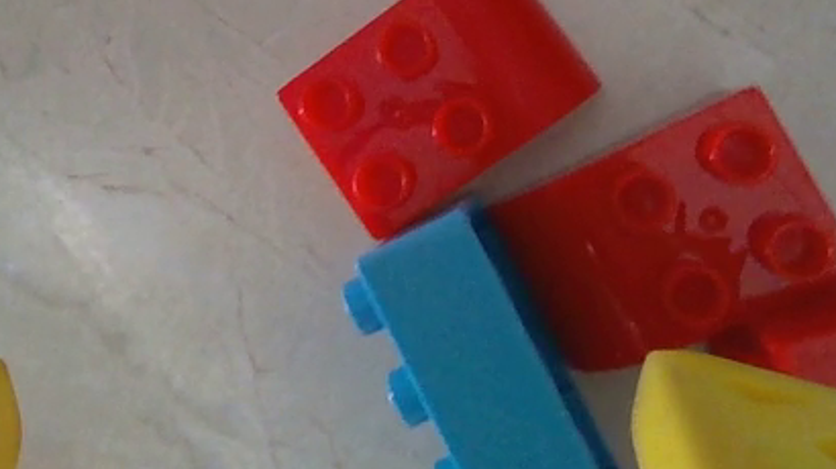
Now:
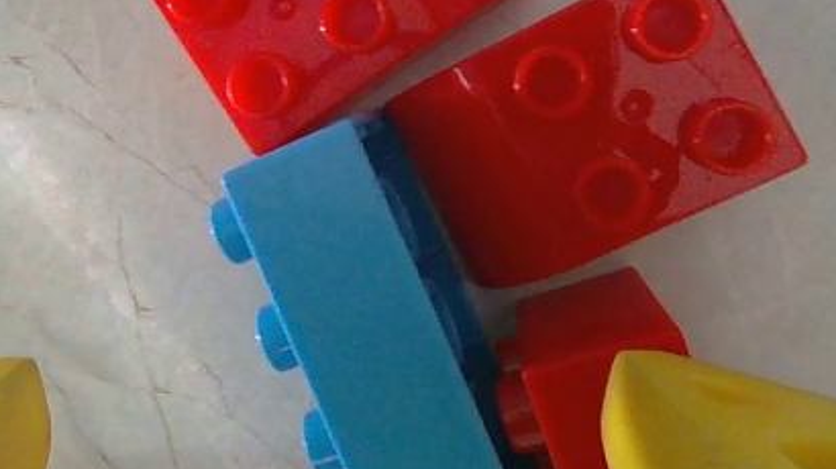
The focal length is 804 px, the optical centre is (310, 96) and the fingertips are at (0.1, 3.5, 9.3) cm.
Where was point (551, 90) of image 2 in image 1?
[642, 206]
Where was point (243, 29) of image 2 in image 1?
[365, 134]
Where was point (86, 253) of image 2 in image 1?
[210, 321]
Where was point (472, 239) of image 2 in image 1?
[570, 322]
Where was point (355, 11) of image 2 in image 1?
[462, 120]
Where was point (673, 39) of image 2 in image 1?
[745, 167]
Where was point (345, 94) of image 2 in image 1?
[453, 190]
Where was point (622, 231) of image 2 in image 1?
[705, 328]
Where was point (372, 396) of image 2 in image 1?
[493, 447]
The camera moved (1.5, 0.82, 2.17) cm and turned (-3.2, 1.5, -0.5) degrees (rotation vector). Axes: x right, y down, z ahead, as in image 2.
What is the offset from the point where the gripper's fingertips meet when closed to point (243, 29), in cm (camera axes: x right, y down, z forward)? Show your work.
In image 1: (365, 134)
Lens distortion: small
Without the rotation = (365, 134) rotated by (3.2, -1.5, 0.5) degrees = (344, 89)
Parallax in x = 344 − 243 = 101 px
Pixels from centre = 344 − 310 = 34 px
Depth = (focal length × move right − pixels from centre × move ahead) / parallax = (804 × 1.5 − 34 × 2.17) / 101 = (1206 − 73.78) / 101 = 1132.22 / 101 = 11.2 cm
Right of the camera = (x − centre x) × depth / focal length = (243 − 310) × 11.2 / 804 = -0.9 cm
Down from the camera = (y − centre y) × depth / focal length = (29 − 96) × 11.2 / 804 = -0.9 cm
Offset = (right, down, depth) − fingertips = (-0.9, -0.9, 11.2) − (0.1, 3.5, 9.3) = (-1.0, -4.4, 1.9) cm
Would closing now pinch that exact spot? no
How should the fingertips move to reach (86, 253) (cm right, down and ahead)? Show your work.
In image 1: (210, 321)
Lens distortion: small
Without the rotation = (210, 321) rotated by (3.2, -1.5, 0.5) degrees = (188, 273)
Parallax in x = 188 − 86 = 102 px
Pixels from centre = 188 − 310 = -122 px
Depth = (focal length × move right − pixels from centre × move ahead) / parallax = (804 × 1.5 − (-122) × 2.17) / 102 = (1206 − (-264.74)) / 102 = 1470.74 / 102 = 14.4 cm
Right of the camera = (x − centre x) × depth / focal length = (86 − 310) × 14.4 / 804 = -4.0 cm
Down from the camera = (y − centre y) × depth / focal length = (253 − 96) × 14.4 / 804 = 2.8 cm
Offset = (right, down, depth) − fingertips = (-4.0, 2.8, 14.4) − (0.1, 3.5, 9.3) = (-4.1, -0.7, 5.1) cm
Would closing now pinch that exact spot? no
